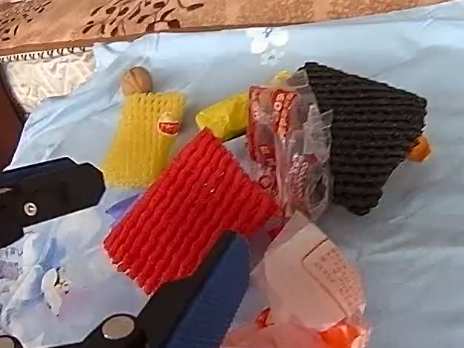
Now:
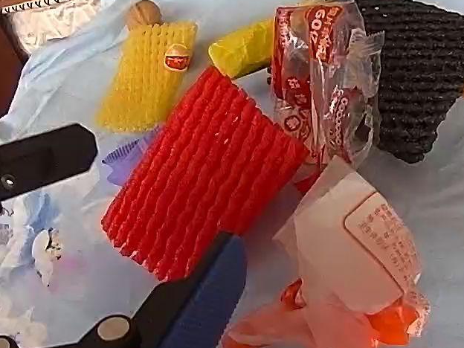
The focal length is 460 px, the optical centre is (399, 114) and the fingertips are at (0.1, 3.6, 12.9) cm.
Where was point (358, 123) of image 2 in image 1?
[316, 183]
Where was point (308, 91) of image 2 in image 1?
[275, 157]
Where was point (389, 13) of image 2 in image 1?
[347, 89]
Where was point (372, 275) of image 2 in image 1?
[324, 302]
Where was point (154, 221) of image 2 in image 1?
[154, 253]
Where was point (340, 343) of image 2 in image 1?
out of view
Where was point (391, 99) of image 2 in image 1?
[344, 163]
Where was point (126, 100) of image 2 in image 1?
[125, 157]
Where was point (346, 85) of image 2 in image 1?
[306, 151]
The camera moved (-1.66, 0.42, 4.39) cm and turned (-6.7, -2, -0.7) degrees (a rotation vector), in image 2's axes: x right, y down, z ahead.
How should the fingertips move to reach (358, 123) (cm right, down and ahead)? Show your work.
In image 1: (316, 183)
Lens distortion: small
Corrected for the turn = (316, 183) rotated by (6.7, 2, 0.7) degrees = (333, 128)
Parallax in x = 333 − 358 = -25 px
Pixels from centre = 333 − 399 = -66 px
Depth = (focal length × move right − pixels from centre × move ahead) / parallax = (460 × (-1.66) − (-66) × 4.39) / (-25) = (-763.6 − (-289.74)) / (-25) = -473.86 / (-25) = 19.0 cm
Right of the camera = (x − centre x) × depth / focal length = (358 − 399) × 19.0 / 460 = -1.7 cm
Down from the camera = (y − centre y) × depth / focal length = (123 − 114) × 19.0 / 460 = 0.4 cm
From the fingertips = (right, down, depth) − fingertips = (-1.7, 0.4, 19.0) − (0.1, 3.6, 12.9) = (-1.8, -3.2, 6.1) cm
Is that point where the fingertips would close? no
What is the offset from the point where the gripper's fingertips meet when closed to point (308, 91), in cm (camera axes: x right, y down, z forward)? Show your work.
In image 1: (275, 157)
Lens distortion: too large to triangulate
Depth by eye ≈ 18.7 cm
Right of the camera = (x − centre x) × depth / focal length = (308 − 399) × 18.7 / 460 = -3.7 cm
Down from the camera = (y − centre y) × depth / focal length = (91 − 114) × 18.7 / 460 = -0.9 cm
From the fingertips = (right, down, depth) − fingertips = (-3.7, -0.9, 18.7) − (0.1, 3.6, 12.9) = (-3.8, -4.5, 5.8) cm
Is that point where the fingertips would close? no
